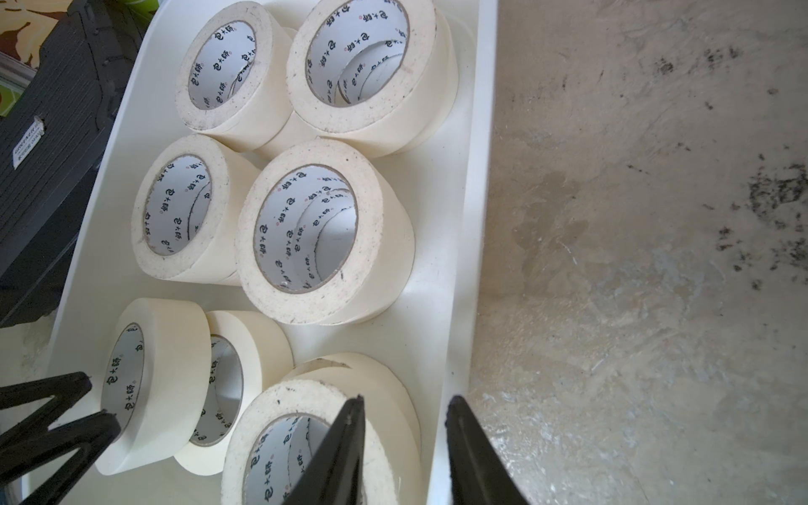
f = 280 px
[request] How far left or right should I steer the arm to line up with the cream-beige masking tape roll seen at (326, 239), in millimetres? Reply in plain English.
[reply] The TCP must translate sideways to align with the cream-beige masking tape roll seen at (326, 239), by 71 mm to the left.
[request] how far forward along the approach axis is the cream-beige masking tape roll seen at (326, 239) relative to the finger tips
Answer in millimetres. Reply in plain English.
[reply] The remaining forward travel before the fingers are even with the cream-beige masking tape roll seen at (326, 239) is 176 mm.
